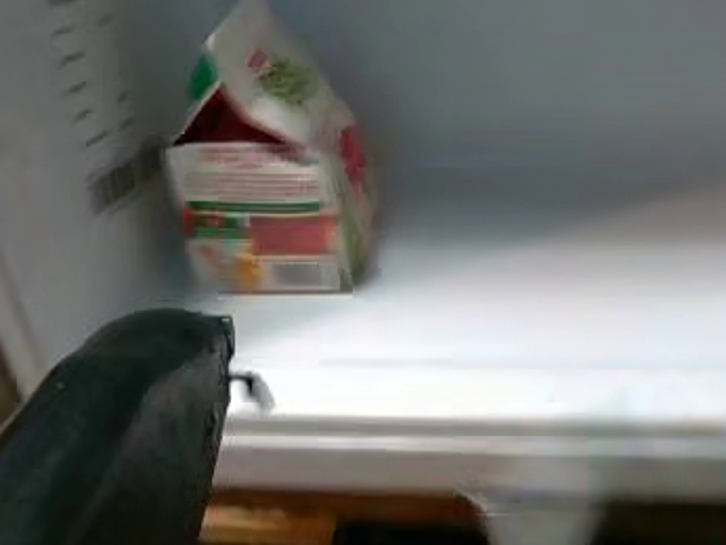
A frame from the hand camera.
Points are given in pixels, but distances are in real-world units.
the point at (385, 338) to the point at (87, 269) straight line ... 11.8cm.
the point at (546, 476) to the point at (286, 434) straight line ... 9.7cm.
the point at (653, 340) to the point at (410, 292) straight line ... 10.6cm.
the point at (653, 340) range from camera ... 33.2cm.
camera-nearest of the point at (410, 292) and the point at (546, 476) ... The point at (546, 476).
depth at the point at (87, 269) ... 33.5cm.
